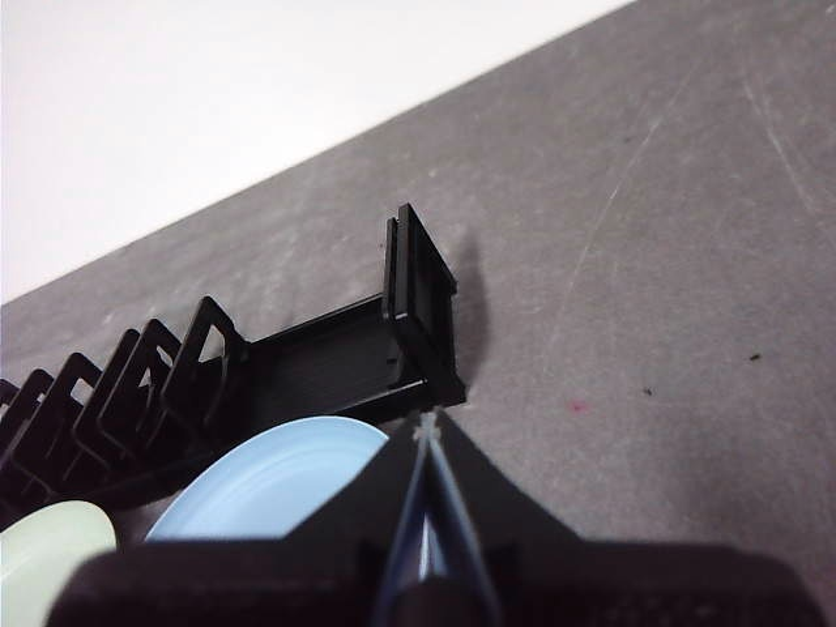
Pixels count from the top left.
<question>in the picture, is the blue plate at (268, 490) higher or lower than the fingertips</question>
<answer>lower</answer>
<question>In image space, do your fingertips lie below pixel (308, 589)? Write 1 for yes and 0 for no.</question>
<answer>0</answer>
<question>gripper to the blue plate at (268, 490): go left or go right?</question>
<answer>left</answer>
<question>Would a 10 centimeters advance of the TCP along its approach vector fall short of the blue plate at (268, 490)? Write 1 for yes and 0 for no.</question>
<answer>1</answer>
